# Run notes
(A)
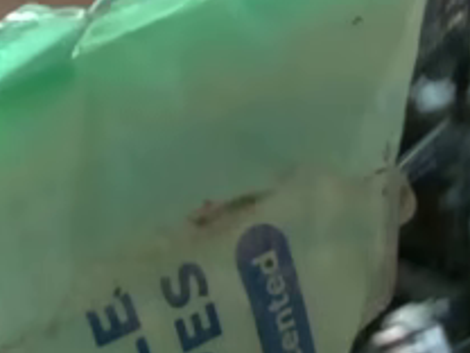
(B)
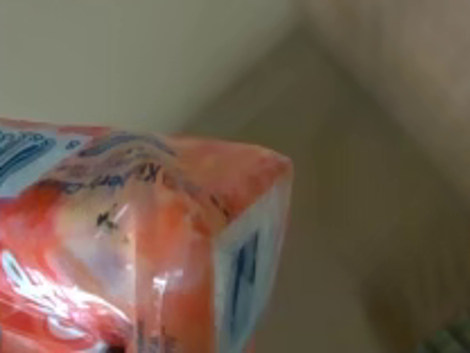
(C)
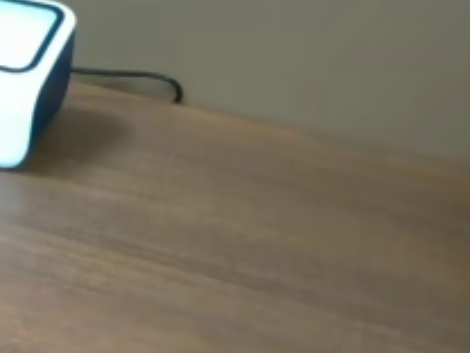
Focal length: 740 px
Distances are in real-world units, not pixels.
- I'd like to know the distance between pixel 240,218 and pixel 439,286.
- Approximately 0.131m.
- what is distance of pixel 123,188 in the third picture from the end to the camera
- Approximately 0.064m.
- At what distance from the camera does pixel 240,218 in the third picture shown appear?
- Approximately 0.496m.
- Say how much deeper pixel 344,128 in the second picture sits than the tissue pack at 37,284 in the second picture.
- Approximately 0.766m.
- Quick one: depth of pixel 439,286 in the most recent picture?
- Approximately 0.472m.
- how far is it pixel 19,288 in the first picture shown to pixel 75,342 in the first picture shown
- Approximately 0.006m.
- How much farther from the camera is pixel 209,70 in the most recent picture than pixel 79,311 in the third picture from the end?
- 0.565m.
